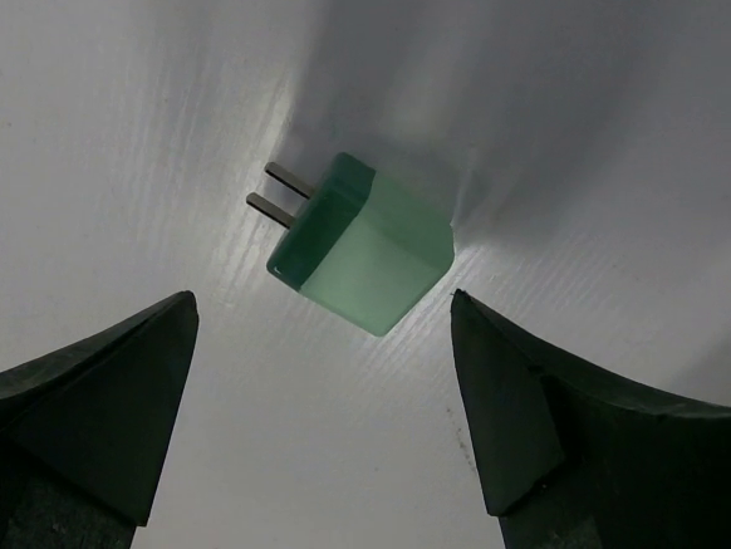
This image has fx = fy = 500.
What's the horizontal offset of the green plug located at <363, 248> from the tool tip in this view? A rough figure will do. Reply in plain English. 12 millimetres right, roughly.
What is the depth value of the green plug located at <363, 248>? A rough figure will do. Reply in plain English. The depth is 139 millimetres.
